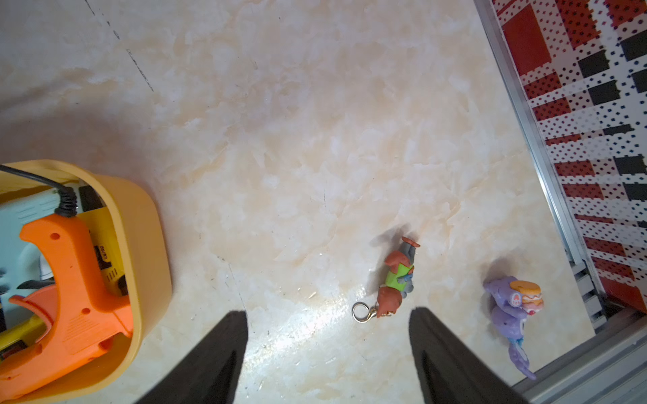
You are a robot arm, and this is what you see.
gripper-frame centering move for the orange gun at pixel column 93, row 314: left by 18.3 centimetres and down by 6.7 centimetres
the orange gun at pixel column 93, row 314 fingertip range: 20.3 centimetres
